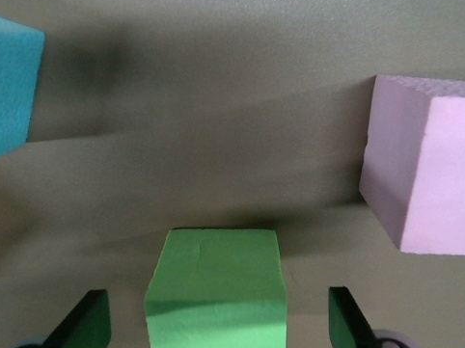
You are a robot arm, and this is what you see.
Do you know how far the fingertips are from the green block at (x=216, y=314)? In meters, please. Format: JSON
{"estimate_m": 0.011}

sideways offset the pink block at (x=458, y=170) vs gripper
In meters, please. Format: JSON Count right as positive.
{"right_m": 0.088}

